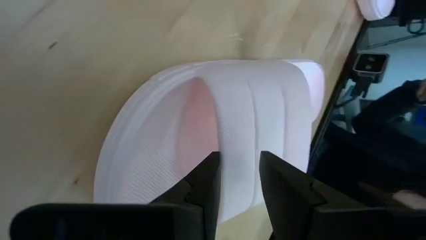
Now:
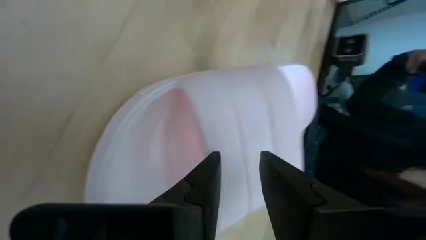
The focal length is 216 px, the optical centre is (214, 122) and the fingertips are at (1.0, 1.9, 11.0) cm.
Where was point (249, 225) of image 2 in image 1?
[249, 217]
